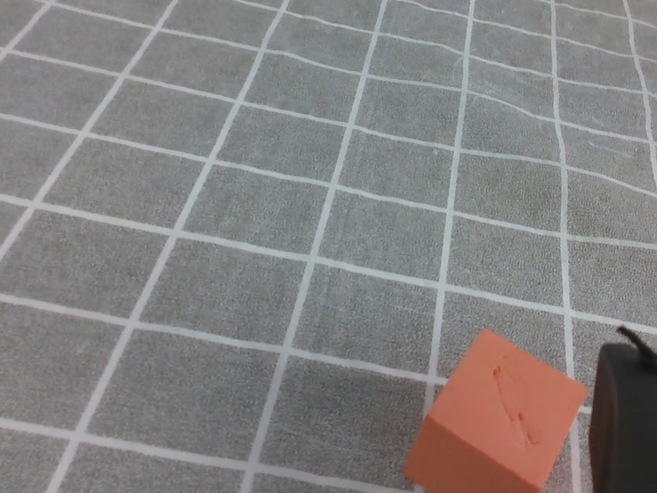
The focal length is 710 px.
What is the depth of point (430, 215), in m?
0.284
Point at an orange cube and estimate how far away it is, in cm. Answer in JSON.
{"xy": [496, 418], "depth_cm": 18.7}
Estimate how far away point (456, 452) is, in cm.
18.4
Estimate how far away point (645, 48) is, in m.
0.422
